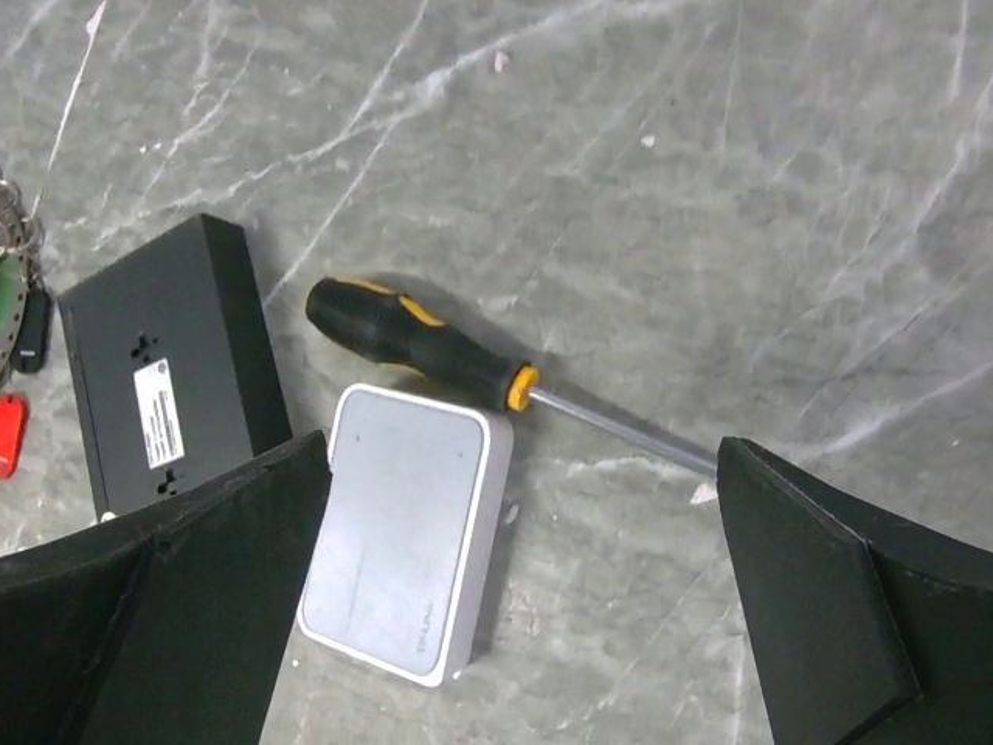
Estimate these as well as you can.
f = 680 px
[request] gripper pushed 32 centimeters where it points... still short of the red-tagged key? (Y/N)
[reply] N
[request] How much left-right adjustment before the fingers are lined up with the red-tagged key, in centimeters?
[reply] To line the gripper up with the red-tagged key, it needs to move 29.5 centimeters left.
